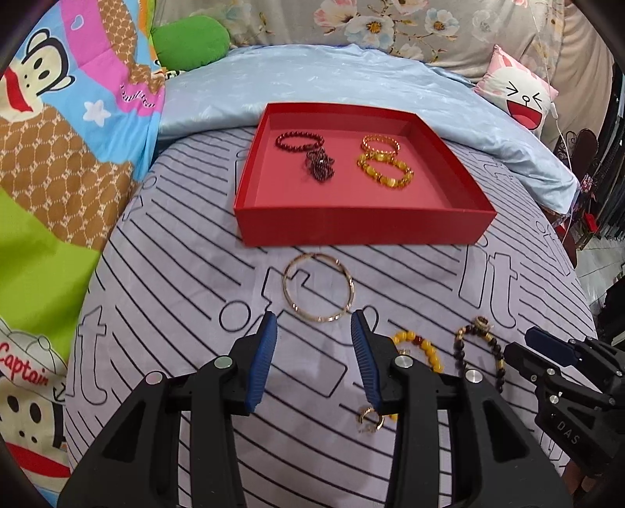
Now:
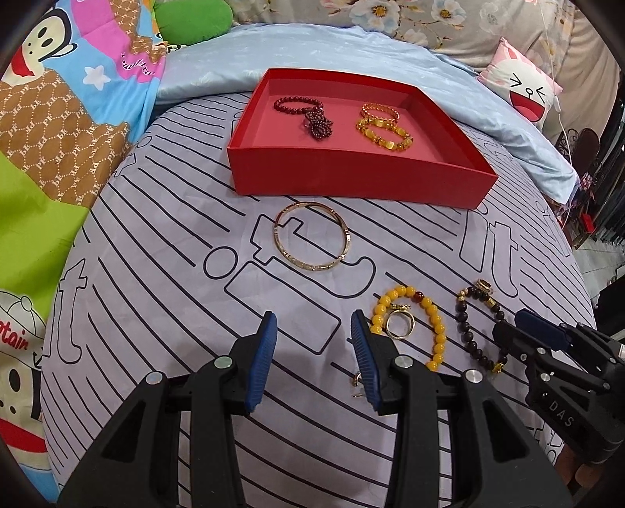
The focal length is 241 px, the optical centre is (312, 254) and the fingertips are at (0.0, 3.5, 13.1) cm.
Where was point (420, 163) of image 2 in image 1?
[420, 213]
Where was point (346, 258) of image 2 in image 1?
[351, 308]
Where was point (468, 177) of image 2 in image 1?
[468, 217]
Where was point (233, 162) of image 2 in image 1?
[239, 216]
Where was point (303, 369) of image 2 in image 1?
[314, 411]
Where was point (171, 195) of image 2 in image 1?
[181, 245]
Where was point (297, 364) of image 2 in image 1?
[309, 406]
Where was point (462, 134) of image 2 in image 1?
[462, 166]
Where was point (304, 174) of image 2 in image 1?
[309, 227]
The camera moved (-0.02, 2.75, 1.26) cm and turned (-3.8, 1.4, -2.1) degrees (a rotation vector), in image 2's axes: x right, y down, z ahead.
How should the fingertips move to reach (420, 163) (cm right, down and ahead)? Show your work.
Same point in image 1: (420, 213)
Lens distortion: too large to triangulate
Depth by eye ≈ 16.4 cm
Right of the camera ≈ 8.4 cm
Down from the camera ≈ -7.0 cm
Offset = (right, down, depth) - fingertips = (8.4, -7.0, 16.4) - (0.0, 3.5, 13.1) = (8.4, -10.5, 3.3) cm
Would the fingertips close on that exact spot? no
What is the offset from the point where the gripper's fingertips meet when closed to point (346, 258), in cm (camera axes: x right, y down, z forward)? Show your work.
Same point in image 1: (351, 308)
Lens distortion: small
With the camera's turn undone = (351, 308) rotated by (3.8, -1.4, 2.1) degrees = (343, 293)
Shift in y = 293 - 258 = 35 px
Pixels from centre = 293 - 254 = 39 px
Depth = (focal length * move down - pixels from centre * move ahead) / shift = (241 * 2.75 - 39 * 1.26) / 35 = (662.75 - 49.14) / 35 = 613.61 / 35 = 17.5 cm
Right of the camera = (x - centre x) * depth / focal length = (346 - 312) * 17.5 / 241 = 2.5 cm
Down from the camera = (y - centre y) * depth / focal length = (258 - 254) * 17.5 / 241 = 0.3 cm
Offset = (right, down, depth) - fingertips = (2.5, 0.3, 17.5) - (0.0, 3.5, 13.1) = (2.5, -3.2, 4.4) cm
Would the fingertips close on that exact spot? no
